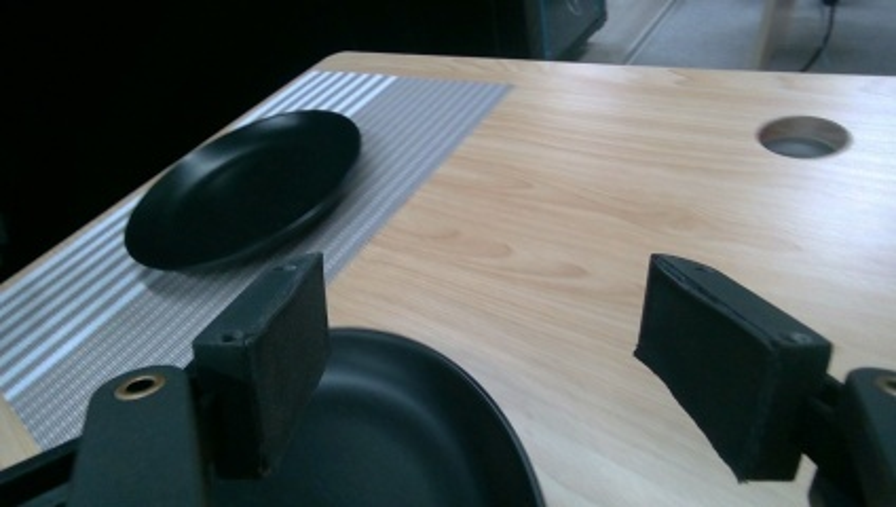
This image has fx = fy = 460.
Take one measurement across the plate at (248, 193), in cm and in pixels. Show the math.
True size: about 20.3 cm
Edges: (125, 246), (360, 140)
Size in the image = sqrt((360 - 125)^2 + (246 - 140)^2) = 258 px
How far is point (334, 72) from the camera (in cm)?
57.9
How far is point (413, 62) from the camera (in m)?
0.54
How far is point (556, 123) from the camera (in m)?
0.38
